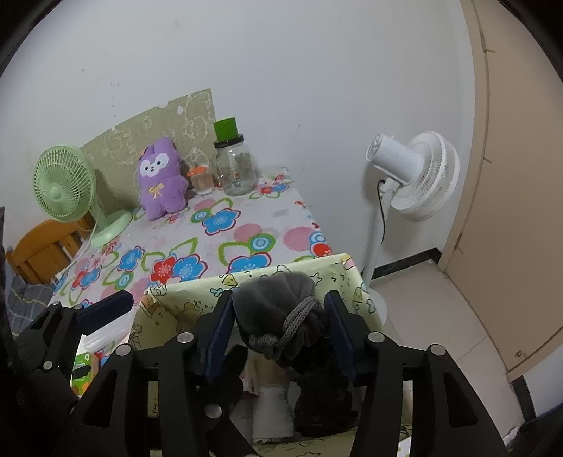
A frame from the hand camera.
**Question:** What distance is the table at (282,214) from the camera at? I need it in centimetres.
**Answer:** 42.6 centimetres

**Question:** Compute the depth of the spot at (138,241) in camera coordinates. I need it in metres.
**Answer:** 0.444 metres

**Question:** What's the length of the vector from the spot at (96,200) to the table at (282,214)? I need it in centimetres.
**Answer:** 54.2 centimetres

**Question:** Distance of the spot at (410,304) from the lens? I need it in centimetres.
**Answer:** 97.4 centimetres

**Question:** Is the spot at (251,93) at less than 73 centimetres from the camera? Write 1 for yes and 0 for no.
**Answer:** 1

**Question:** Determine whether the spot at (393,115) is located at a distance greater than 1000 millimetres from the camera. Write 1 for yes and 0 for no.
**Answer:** 0

